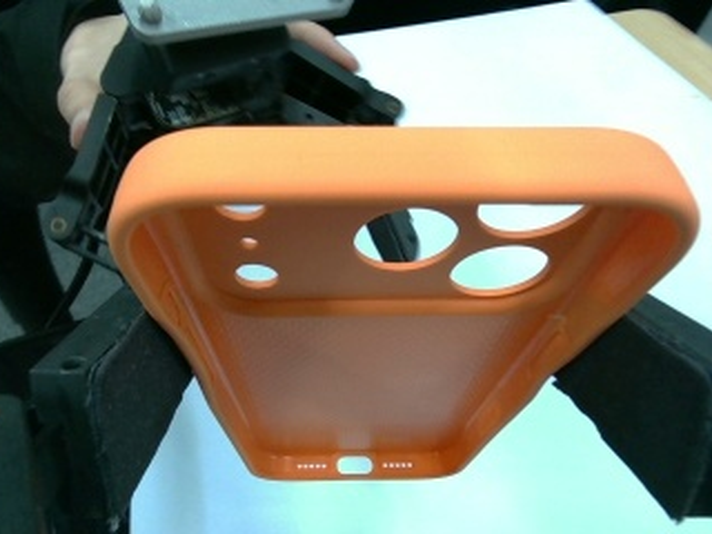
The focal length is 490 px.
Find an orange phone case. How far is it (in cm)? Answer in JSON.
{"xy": [394, 312], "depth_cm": 8.4}
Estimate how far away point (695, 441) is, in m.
0.065
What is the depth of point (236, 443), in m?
0.147
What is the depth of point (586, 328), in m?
0.078
